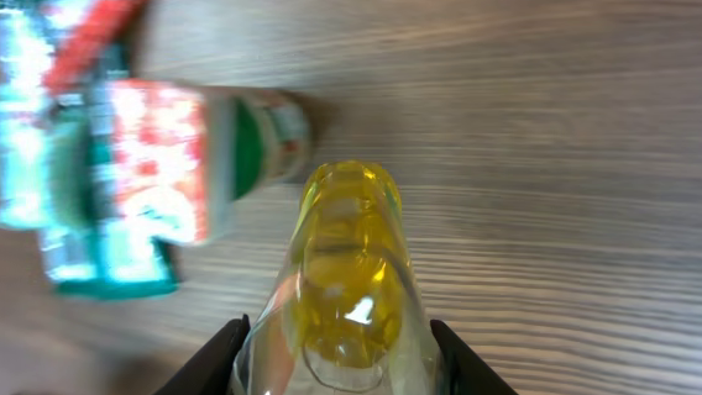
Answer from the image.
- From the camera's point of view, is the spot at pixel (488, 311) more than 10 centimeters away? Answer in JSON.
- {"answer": true}
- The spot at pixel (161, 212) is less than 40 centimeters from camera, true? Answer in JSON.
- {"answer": true}
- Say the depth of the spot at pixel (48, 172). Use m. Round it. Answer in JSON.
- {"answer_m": 0.30}
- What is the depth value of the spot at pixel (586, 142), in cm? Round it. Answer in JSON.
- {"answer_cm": 22}
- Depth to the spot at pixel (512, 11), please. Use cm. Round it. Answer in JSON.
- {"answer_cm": 22}
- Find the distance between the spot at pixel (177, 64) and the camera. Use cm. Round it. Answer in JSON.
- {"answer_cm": 30}
